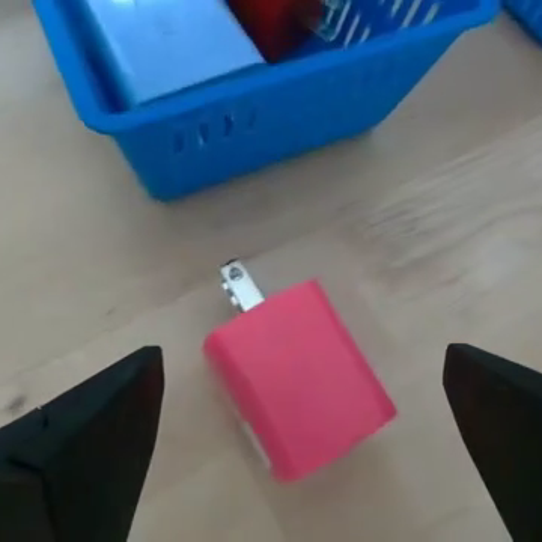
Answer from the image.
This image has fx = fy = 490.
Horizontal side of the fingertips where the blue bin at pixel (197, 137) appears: left
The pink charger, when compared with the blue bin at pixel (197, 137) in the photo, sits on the right.
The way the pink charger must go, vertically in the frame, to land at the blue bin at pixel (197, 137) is up.
